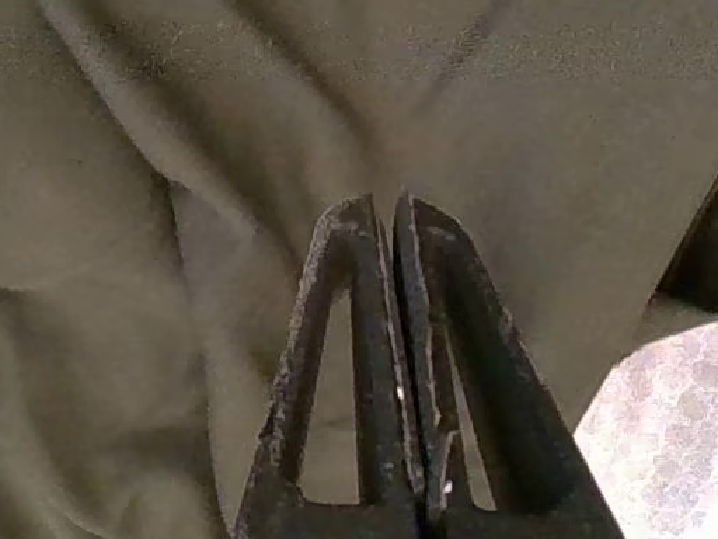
Tell me the distance between the spot at pixel x=132, y=41 and the cloth located at x=111, y=3. Give it in mm. Answer in a sentence. The Euclidean distance from the spot at pixel x=132, y=41 to the cloth located at x=111, y=3 measures 7 mm.
If I drew a straight line from the spot at pixel x=457, y=75 to the spot at pixel x=80, y=134, how long would it be (mm)? Answer in a sentence. Taking depth into account, the spot at pixel x=457, y=75 and the spot at pixel x=80, y=134 are 68 mm apart.
Compute the depth of the cloth located at x=111, y=3 in camera coordinates. Give it in mm. Answer in a sentence. The z-distance from the camera to the cloth located at x=111, y=3 is 149 mm.
How far apart, point to point, are the spot at pixel x=194, y=218 and the spot at pixel x=685, y=83 (mm)? Answer in a sentence. The Euclidean distance from the spot at pixel x=194, y=218 to the spot at pixel x=685, y=83 measures 91 mm.
distance from camera to the spot at pixel x=546, y=233 (mm)? Answer in a sentence. The spot at pixel x=546, y=233 has a depth from the camera of 169 mm.
